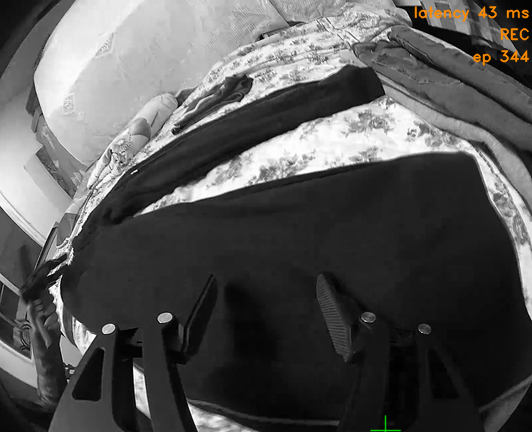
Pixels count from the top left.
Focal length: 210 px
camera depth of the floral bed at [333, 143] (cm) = 17.2
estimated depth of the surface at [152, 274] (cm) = 16.8
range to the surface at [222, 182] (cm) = 22.2
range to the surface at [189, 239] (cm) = 17.1
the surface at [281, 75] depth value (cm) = 40.1
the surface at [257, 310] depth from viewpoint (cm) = 11.7
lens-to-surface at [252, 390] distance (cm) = 9.0
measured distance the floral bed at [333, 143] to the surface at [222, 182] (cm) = 12.4
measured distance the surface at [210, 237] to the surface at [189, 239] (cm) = 2.2
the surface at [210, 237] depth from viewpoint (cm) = 16.3
